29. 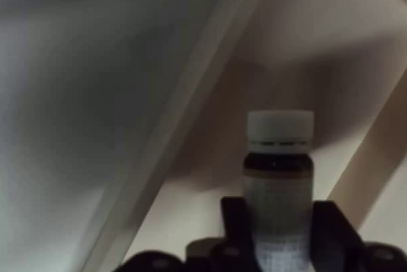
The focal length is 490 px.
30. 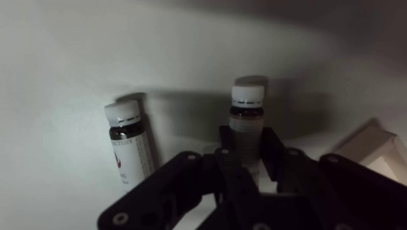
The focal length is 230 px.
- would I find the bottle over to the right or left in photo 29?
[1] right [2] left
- 1
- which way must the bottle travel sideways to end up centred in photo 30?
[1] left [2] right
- 2
